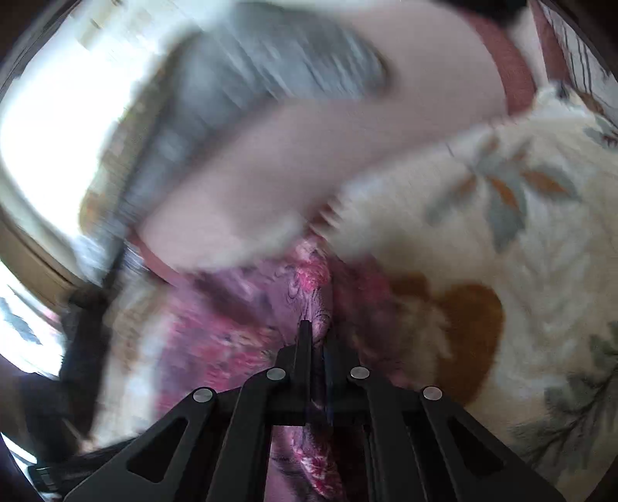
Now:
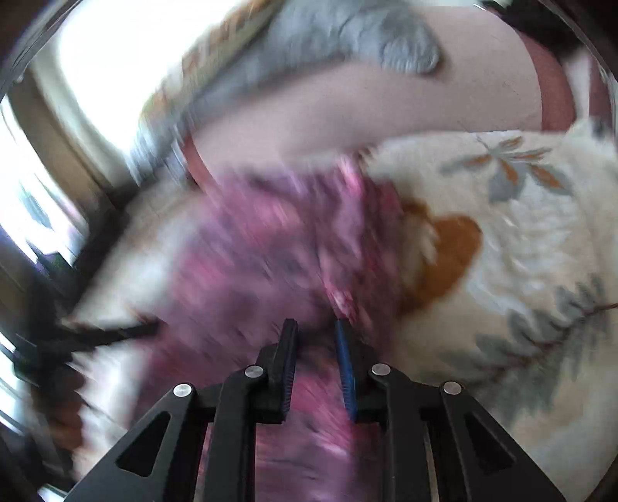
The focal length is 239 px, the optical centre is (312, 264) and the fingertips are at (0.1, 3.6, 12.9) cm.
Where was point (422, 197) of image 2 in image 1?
[416, 267]
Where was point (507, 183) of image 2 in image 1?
[506, 210]
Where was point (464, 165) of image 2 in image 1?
[451, 200]
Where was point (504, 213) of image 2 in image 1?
[516, 260]
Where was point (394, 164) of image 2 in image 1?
[367, 222]
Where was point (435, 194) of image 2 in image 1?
[430, 258]
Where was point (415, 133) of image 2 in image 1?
[375, 166]
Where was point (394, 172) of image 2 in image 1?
[370, 237]
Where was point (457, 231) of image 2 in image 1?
[471, 307]
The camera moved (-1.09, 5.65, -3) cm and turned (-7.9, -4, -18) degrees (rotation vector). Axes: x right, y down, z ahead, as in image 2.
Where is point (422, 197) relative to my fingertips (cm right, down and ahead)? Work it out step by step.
Same point in image 1: (416, 267)
Lens distortion: too large to triangulate
Depth by eye ≈ 16.3 cm
Right of the camera ≈ 8.4 cm
Down from the camera ≈ -5.1 cm
Offset = (right, down, depth) - fingertips = (8.4, -5.1, 16.3) - (0.1, 3.6, 12.9) = (8.3, -8.7, 3.4) cm
Between the fingers? no
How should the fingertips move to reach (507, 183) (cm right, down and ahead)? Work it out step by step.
Same point in image 1: (506, 210)
Lens distortion: too large to triangulate
Depth by eye ≈ 13.2 cm
Right of the camera ≈ 15.4 cm
Down from the camera ≈ -6.4 cm
Offset = (right, down, depth) - fingertips = (15.4, -6.4, 13.2) - (0.1, 3.6, 12.9) = (15.3, -10.0, 0.3) cm
Between the fingers? no
